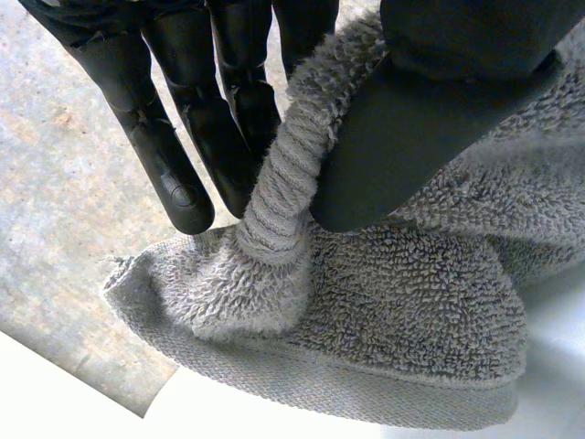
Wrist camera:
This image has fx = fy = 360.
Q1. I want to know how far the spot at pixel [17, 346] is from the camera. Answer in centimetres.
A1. Roughly 57.1 centimetres.

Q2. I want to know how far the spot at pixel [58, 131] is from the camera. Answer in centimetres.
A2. Roughly 55.8 centimetres.

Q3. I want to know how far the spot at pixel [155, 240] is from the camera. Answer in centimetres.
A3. Roughly 60.7 centimetres.

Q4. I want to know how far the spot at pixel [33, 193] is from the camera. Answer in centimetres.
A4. Roughly 55.7 centimetres.

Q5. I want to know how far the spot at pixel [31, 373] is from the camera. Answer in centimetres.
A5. Roughly 57.1 centimetres.

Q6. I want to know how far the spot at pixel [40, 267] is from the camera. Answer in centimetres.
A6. Roughly 56.9 centimetres.

